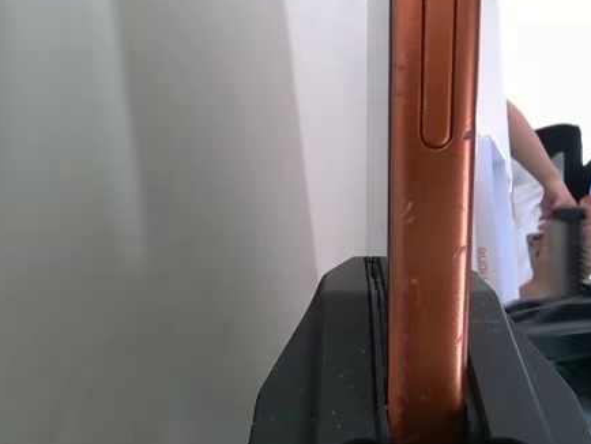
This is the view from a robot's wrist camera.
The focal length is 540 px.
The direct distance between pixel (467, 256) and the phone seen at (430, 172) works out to 1.1 centimeters.
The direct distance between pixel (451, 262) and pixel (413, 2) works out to 3.0 centimeters.
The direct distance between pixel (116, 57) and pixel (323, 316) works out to 6.7 centimeters.
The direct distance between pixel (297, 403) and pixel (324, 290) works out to 2.0 centimeters.
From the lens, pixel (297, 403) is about 6.3 centimeters away.
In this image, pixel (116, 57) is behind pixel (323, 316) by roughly 3.2 centimeters.
